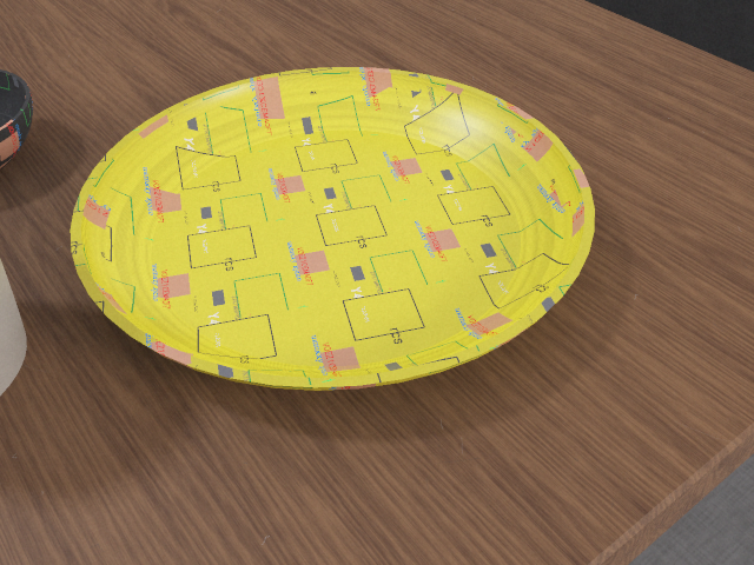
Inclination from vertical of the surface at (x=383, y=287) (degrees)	90
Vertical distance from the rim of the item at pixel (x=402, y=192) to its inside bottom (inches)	0.9
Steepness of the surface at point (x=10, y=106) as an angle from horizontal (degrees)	57
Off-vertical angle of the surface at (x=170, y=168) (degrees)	54
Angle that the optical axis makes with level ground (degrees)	43
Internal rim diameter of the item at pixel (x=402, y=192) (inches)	8.4
